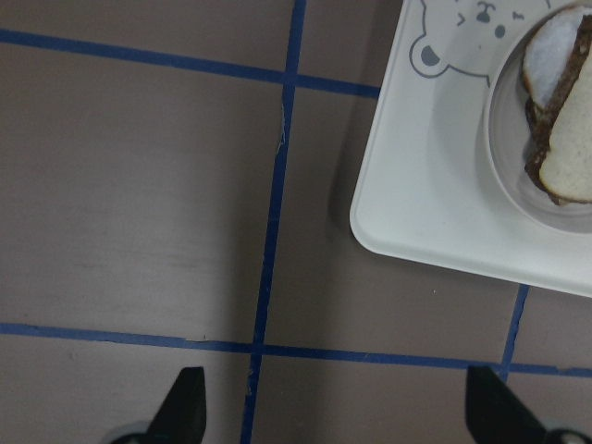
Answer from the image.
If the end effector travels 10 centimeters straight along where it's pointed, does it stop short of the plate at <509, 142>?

Yes

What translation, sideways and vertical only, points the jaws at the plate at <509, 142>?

Getting the TCP in line with the plate at <509, 142> takes 17.1 centimeters right and 10.3 centimeters up.

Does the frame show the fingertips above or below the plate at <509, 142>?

In the frame, the fingertips are below the plate at <509, 142>.

